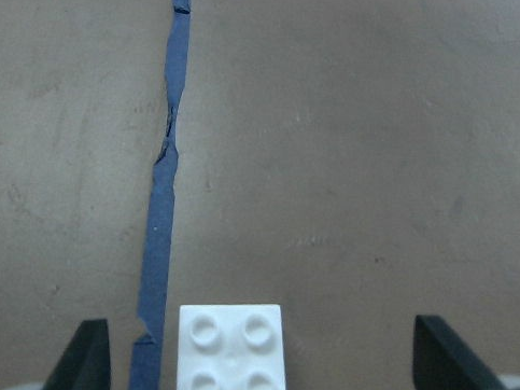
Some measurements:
Q: Which way and how far, horizontally and vertically, to line the fingers up with the block at pixel column 230, row 367, in millimetres?
A: Left: 9 millimetres / down: 5 millimetres
Q: Estimate the distance between the camera and the block at pixel column 230, row 367.
Options: 54 millimetres | 33 millimetres | 147 millimetres | 89 millimetres
A: 147 millimetres
